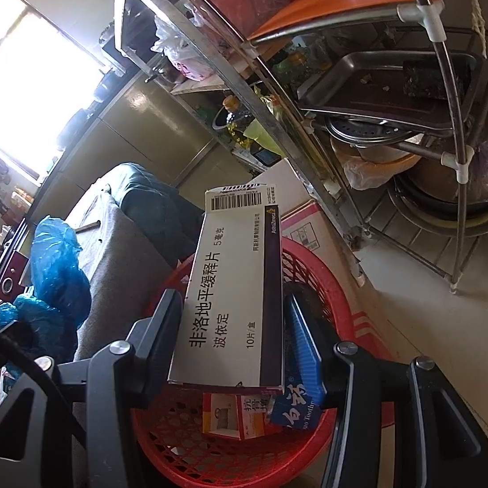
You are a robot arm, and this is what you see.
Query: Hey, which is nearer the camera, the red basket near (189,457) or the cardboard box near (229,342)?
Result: Looks like the cardboard box.
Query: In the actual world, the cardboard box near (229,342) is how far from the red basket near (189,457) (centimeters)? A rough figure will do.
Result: It comes to 19 cm.
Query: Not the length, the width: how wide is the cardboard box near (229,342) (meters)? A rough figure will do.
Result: The cardboard box near (229,342): about 0.04 m.
